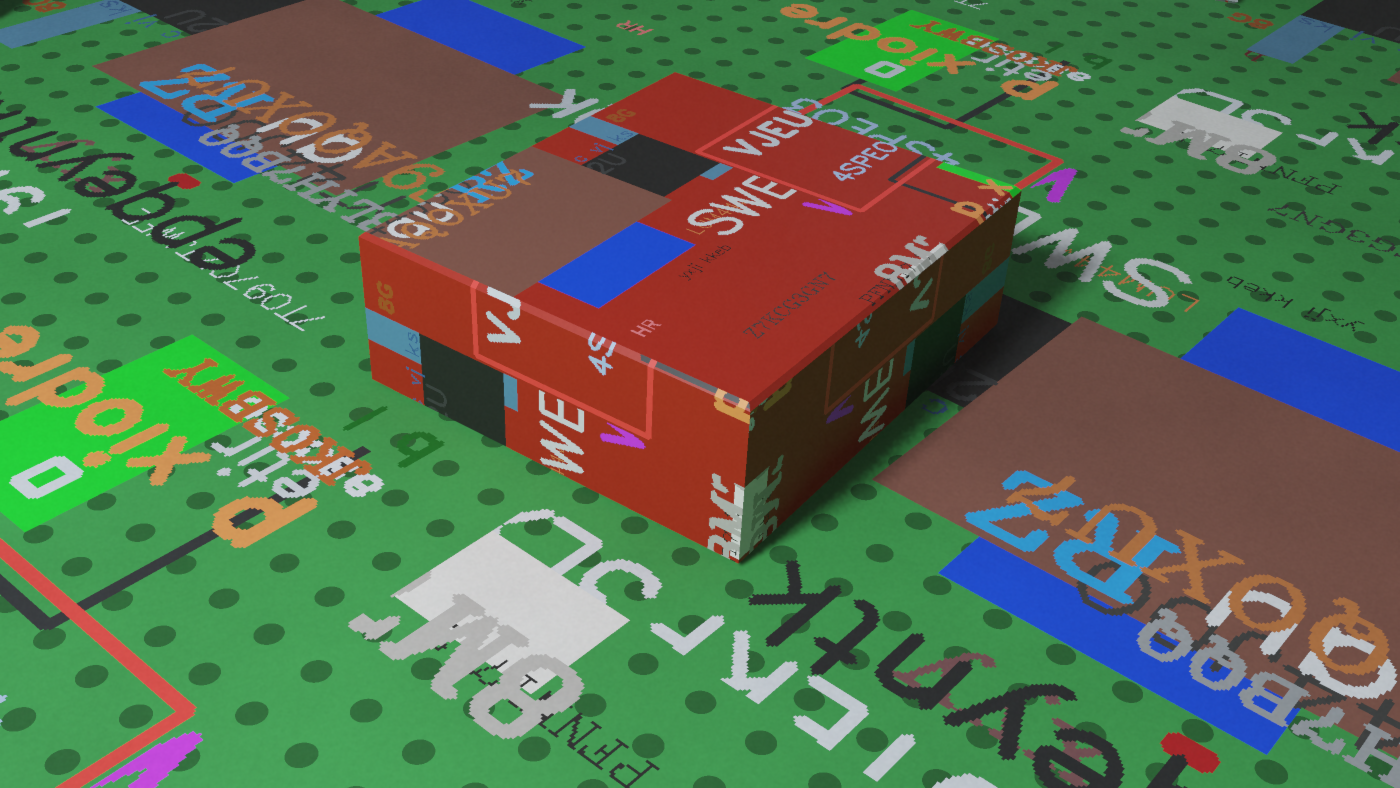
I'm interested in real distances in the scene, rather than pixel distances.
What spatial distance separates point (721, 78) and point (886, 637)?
185mm

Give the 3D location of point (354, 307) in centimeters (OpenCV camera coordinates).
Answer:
(-6.1, -1.5, 27.0)

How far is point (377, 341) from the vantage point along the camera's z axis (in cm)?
24.6

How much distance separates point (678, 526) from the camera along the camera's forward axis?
0.729 ft

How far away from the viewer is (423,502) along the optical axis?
0.227m

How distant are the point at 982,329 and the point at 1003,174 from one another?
68 millimetres

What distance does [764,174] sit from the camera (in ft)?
0.844

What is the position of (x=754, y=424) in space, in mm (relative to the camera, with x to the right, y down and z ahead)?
(7, 4, 205)

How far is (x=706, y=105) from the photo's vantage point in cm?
27.9

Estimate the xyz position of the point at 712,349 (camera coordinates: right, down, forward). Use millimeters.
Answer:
(2, -6, 213)

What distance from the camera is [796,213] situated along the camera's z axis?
0.247m

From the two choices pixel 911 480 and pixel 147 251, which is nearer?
pixel 911 480

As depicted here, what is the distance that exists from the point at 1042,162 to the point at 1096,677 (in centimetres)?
15.5

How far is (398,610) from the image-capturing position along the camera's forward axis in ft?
0.684

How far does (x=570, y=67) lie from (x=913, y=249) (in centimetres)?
14.7

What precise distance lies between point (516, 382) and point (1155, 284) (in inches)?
5.12

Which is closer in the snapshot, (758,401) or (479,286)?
(758,401)

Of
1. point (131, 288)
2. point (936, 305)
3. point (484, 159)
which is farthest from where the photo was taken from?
point (484, 159)

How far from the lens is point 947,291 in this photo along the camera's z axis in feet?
0.811

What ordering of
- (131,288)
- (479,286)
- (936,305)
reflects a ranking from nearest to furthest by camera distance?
(479,286) < (936,305) < (131,288)

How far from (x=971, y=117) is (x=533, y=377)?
16.0cm

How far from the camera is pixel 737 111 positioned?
0.909 feet
